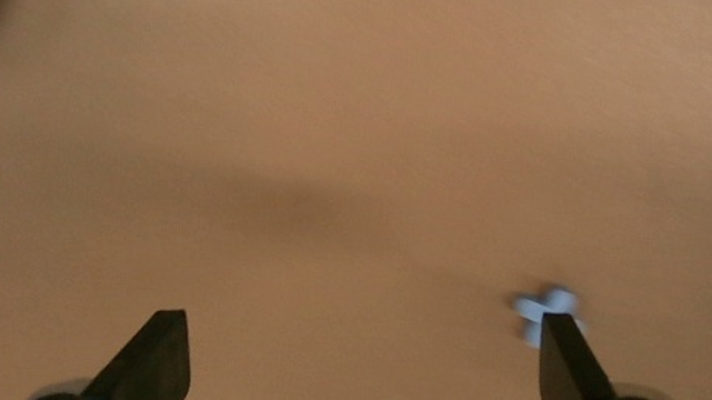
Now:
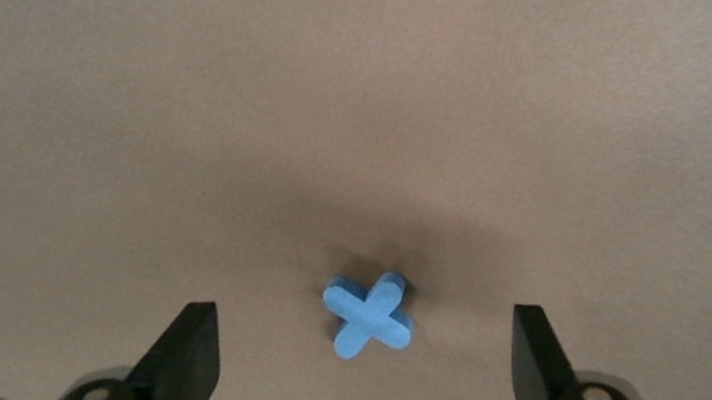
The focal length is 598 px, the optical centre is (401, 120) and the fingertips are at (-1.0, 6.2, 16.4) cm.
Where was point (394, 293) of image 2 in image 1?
[568, 298]
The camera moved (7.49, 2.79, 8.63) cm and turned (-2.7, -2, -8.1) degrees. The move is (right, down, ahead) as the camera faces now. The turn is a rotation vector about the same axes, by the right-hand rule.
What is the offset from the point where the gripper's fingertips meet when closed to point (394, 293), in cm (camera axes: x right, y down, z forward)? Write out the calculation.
Match in image 1: (568, 298)
Lens distortion: small
Corrected for the turn = (568, 298) rotated by (2.7, 2, 8.1) degrees = (563, 292)
Shift in x = 563 - 394 = 169 px
Pixels from centre = 563 - 401 = 162 px
Depth = (focal length * move right - pixels from centre * move ahead) / shift = (598 * 7.49 - 162 * 8.63) / 169 = (4479.02 - 1398.06) / 169 = 3080.96 / 169 = 18.2 cm
Right of the camera = (x - centre x) * depth / focal length = (394 - 401) * 18.2 / 598 = -0.2 cm
Down from the camera = (y - centre y) * depth / focal length = (293 - 120) * 18.2 / 598 = 5.3 cm
Offset = (right, down, depth) - fingertips = (-0.2, 5.3, 18.2) - (-1.0, 6.2, 16.4) = (0.8, -0.9, 1.8) cm
If I closed now, would that point be between the fingertips? no
